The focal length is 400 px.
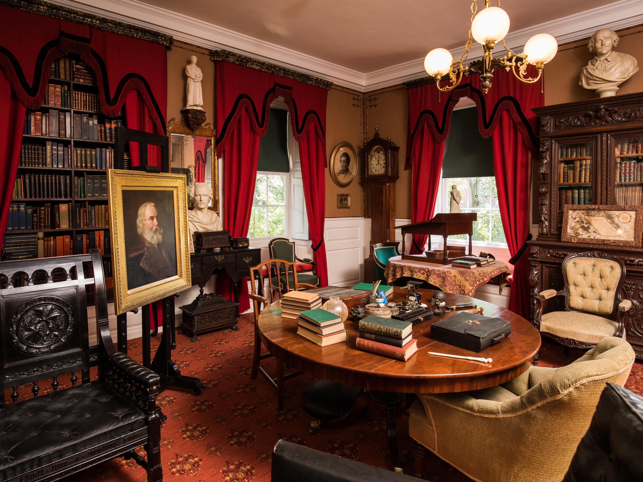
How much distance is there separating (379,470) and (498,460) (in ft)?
2.95

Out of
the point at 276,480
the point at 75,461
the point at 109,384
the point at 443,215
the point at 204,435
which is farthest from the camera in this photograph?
the point at 443,215

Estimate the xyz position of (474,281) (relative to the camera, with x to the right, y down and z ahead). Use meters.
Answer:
(1.49, 0.40, 3.96)

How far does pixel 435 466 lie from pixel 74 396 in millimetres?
1897

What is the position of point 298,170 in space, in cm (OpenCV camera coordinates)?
(-34, -105, 593)

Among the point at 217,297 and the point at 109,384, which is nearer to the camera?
the point at 109,384

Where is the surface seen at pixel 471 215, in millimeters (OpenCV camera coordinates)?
(1653, -286, 4505)

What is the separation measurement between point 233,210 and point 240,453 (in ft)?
10.3

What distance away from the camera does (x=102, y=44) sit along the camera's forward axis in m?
3.78

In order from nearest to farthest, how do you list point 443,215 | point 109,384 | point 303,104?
point 109,384, point 443,215, point 303,104

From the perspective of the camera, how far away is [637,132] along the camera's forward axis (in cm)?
378

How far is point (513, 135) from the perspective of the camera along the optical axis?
481 centimetres

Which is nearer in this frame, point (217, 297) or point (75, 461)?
point (75, 461)

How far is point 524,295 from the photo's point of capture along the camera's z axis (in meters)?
4.77

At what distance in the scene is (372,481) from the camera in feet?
2.96

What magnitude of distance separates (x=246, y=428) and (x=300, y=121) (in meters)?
4.16

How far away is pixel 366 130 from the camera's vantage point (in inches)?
257

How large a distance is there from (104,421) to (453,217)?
3.68m

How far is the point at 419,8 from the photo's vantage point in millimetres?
4107

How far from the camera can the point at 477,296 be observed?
5.33m

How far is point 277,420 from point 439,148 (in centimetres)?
424

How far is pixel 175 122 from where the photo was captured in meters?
4.38
